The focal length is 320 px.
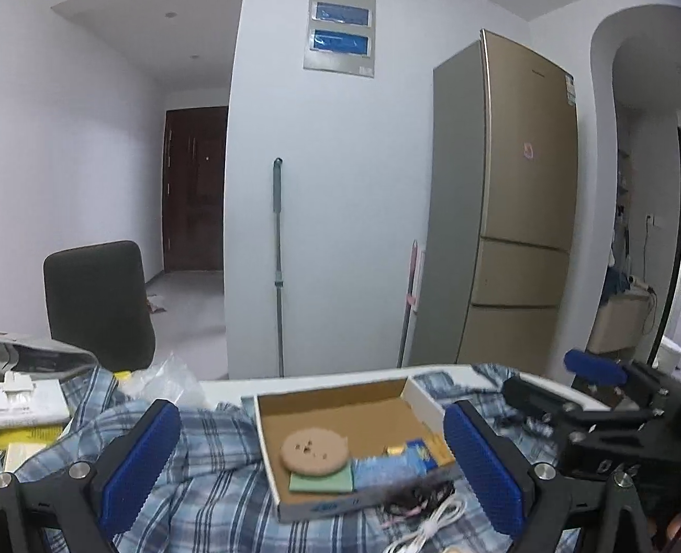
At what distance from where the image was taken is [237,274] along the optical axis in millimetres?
1419

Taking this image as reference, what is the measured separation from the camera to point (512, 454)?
7.3cm

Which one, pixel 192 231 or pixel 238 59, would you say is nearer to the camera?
pixel 238 59

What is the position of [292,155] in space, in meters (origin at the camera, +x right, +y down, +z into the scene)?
(-0.200, -0.538, 1.345)

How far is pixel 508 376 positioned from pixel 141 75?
382.4 centimetres

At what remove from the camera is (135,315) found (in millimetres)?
939

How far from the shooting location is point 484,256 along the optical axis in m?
1.084

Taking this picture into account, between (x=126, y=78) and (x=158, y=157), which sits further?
(x=158, y=157)

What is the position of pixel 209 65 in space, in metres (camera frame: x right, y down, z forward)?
(-1.300, -2.285, 2.668)

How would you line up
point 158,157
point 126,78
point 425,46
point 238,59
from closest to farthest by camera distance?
point 238,59 < point 425,46 < point 126,78 < point 158,157

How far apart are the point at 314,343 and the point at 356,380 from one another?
103.8 cm

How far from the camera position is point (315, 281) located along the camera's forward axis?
58.96 inches

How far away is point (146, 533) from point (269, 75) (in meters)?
1.563

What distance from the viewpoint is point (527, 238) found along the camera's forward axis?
109.0 centimetres

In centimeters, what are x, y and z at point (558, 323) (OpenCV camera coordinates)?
(114.8, 21.0, 138.8)

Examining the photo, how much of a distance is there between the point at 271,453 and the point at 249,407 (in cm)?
9.8

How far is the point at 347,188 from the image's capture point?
1.425 metres

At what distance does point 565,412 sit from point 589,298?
1.744m

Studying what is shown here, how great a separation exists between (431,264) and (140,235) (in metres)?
3.020

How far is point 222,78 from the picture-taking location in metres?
3.104

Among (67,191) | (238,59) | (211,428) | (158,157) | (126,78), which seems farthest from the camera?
(158,157)

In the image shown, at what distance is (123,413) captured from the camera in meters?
0.277

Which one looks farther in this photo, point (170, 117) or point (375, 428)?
point (170, 117)
